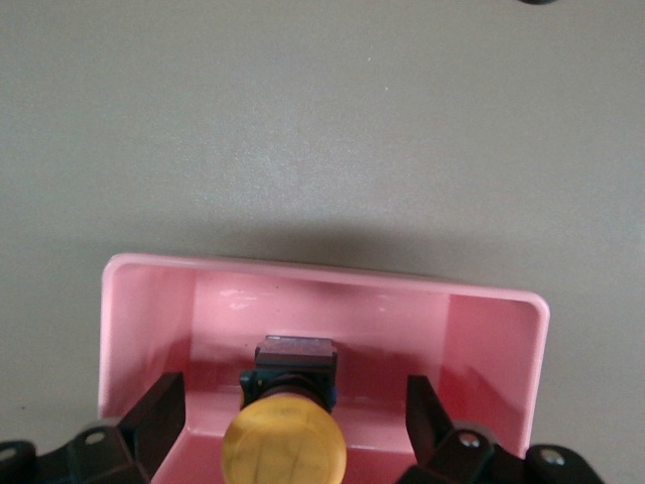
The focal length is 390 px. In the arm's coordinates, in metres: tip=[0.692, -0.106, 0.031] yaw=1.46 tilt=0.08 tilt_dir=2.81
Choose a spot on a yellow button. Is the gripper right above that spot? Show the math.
Yellow button: at (283, 441)
Where the gripper would land: (299, 385)
Offset right in the picture ~ -0.003 m
Offset up in the picture ~ 0.003 m
Picture right, in the arm's axes = (cos(yaw), sin(yaw)) = (cos(1.46), sin(1.46)) = (0.111, 0.994)
Picture up, in the arm's axes = (-sin(yaw), cos(yaw)) = (-0.994, 0.111)
Move = offset right * picture right + offset up * picture up = -0.003 * (0.111, 0.994) + 0.003 * (-0.994, 0.111) = (-0.003, -0.003) m
Target = tip + move = (0.692, -0.106) + (-0.003, -0.003) = (0.689, -0.109) m
Length of the move = sqrt((-0.003)**2 + (-0.003)**2) = 0.004 m
Lined up (within 0.02 m)? 0.004 < 0.02, so yes
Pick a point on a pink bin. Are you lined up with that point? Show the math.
Pink bin: at (194, 317)
Where the gripper would land: (299, 385)
Offset right in the picture ~ -0.053 m
Offset up in the picture ~ 0.023 m
Picture right, in the arm's axes = (cos(yaw), sin(yaw)) = (cos(1.46), sin(1.46)) = (0.111, 0.994)
Picture up, in the arm's axes = (-sin(yaw), cos(yaw)) = (-0.994, 0.111)
Move = offset right * picture right + offset up * picture up = -0.053 * (0.111, 0.994) + 0.023 * (-0.994, 0.111) = (-0.029, -0.050) m
Target = tip + move = (0.692, -0.106) + (-0.029, -0.050) = (0.663, -0.156) m
Length of the move = sqrt((-0.029)**2 + (-0.050)**2) = 0.058 m
Lined up (within 0.02 m)? 0.058 >= 0.02, so no
